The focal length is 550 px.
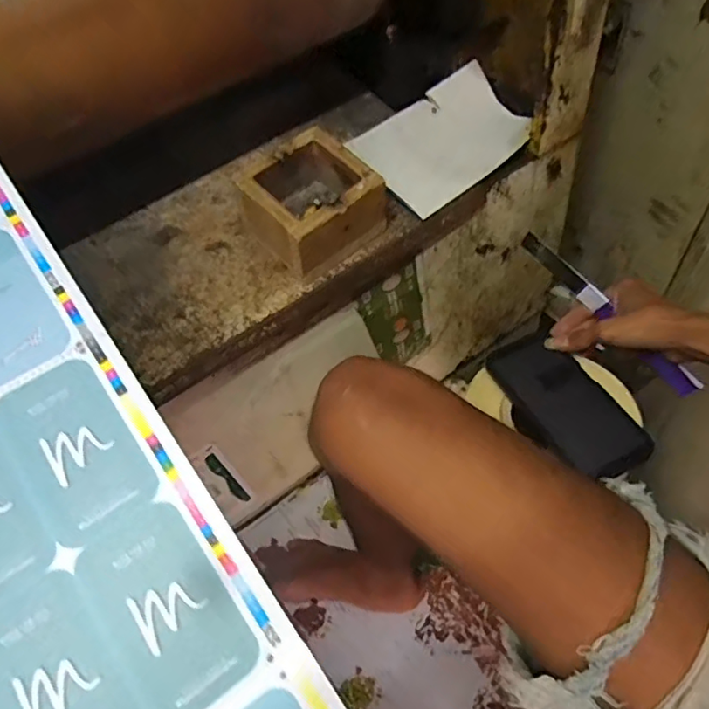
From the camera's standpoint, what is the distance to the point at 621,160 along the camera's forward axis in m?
0.888

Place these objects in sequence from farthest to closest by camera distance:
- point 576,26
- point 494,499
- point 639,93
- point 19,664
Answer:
point 639,93, point 576,26, point 494,499, point 19,664

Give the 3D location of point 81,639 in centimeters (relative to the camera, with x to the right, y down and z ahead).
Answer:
(-12.7, 13.2, 25.6)

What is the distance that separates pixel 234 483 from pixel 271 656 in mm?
520

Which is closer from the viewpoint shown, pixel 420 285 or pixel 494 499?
pixel 494 499

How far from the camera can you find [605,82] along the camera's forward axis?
2.764 feet

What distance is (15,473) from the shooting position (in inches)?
11.13

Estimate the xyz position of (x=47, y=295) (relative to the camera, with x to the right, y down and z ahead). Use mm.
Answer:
(-177, -34, 318)

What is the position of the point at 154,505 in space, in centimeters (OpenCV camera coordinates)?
(-10.2, 7.7, 28.2)

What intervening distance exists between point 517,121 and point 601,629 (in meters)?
0.618

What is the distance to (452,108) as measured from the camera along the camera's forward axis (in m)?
0.724

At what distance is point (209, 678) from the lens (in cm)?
25.7

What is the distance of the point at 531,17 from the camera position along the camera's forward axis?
67.4cm

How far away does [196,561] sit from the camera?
0.274 meters

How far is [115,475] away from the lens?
28.7 cm

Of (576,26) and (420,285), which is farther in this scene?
(420,285)

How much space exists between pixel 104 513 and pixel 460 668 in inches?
22.17

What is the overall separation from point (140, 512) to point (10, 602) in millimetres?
67

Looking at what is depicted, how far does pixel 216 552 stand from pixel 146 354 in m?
0.341

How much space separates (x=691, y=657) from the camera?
12.25 inches

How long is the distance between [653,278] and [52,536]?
97.9cm

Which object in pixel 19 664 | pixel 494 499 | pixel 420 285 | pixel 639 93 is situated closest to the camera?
pixel 19 664

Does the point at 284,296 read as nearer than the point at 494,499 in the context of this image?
No
